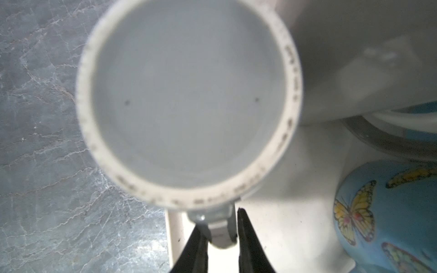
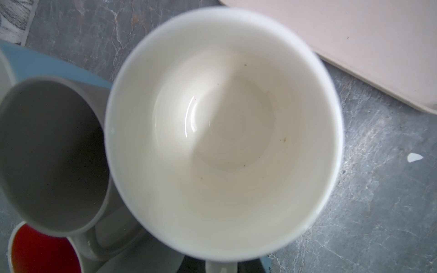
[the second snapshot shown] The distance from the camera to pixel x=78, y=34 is 20.2 centimetres.
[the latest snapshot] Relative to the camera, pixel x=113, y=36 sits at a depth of 19.3 centimetres.
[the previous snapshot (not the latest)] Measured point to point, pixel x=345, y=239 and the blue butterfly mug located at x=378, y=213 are 3.9 centimetres apart.
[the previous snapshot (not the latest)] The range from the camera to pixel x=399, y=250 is 7.6 centimetres.
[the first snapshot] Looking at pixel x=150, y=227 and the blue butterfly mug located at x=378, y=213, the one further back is pixel x=150, y=227.
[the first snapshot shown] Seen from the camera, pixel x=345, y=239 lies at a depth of 11.5 centimetres.
